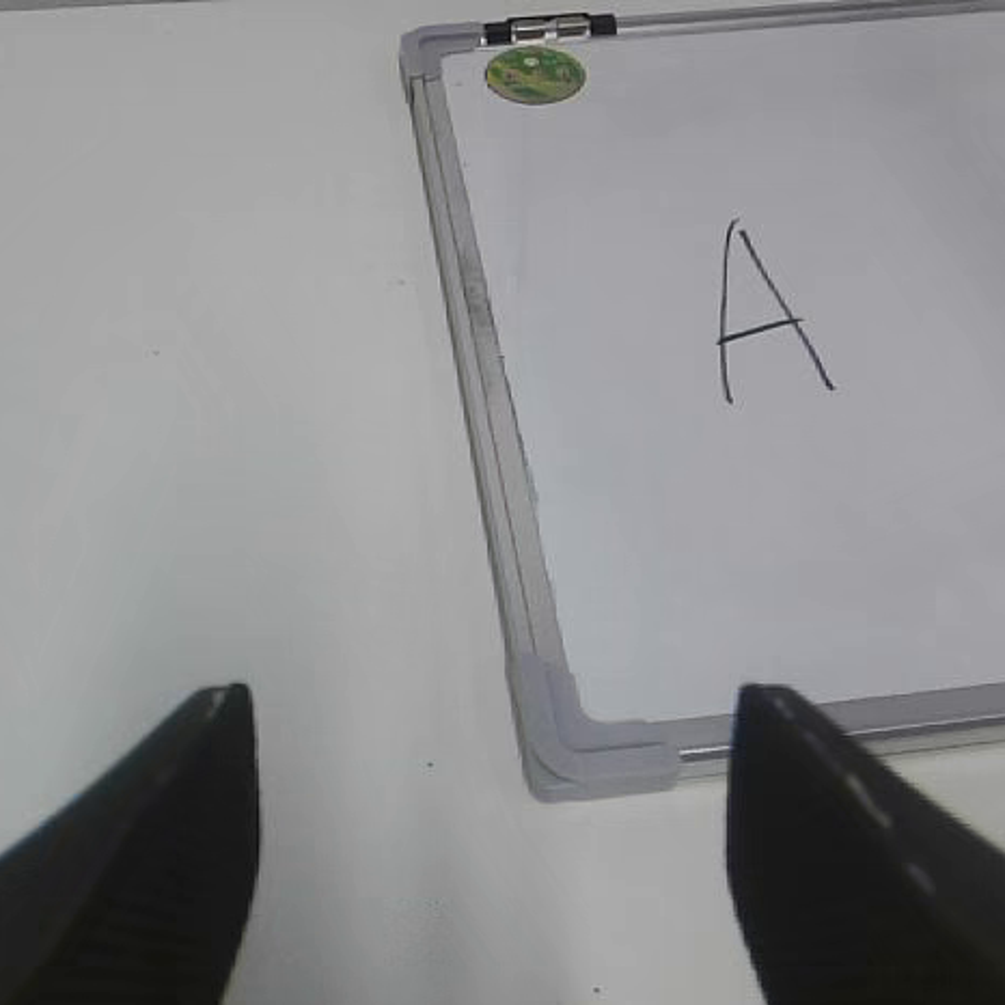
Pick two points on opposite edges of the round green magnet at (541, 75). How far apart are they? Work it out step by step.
True size ≈ 4.8 cm
Endpoints: (486, 75), (585, 75)
Size in pixels = 585 - 486 = 99 px
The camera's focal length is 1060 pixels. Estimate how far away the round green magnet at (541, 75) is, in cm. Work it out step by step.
Distance from the camera = focal length * true size / size in pixels = 1060 * 4.8 / 99 = 51.4 cm
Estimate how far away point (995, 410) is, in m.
0.398
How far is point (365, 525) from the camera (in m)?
0.366
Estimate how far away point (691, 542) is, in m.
0.362
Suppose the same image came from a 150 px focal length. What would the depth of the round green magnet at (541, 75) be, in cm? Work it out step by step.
Distance from the camera = focal length * true size / size in pixels = 150 * 4.8 / 99 = 7.3 cm
